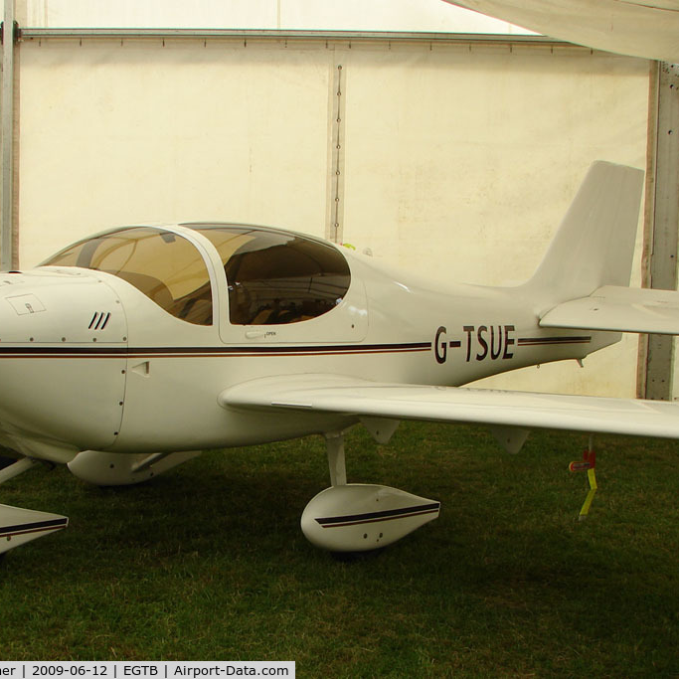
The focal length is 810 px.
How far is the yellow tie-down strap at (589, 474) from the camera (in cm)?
343.2
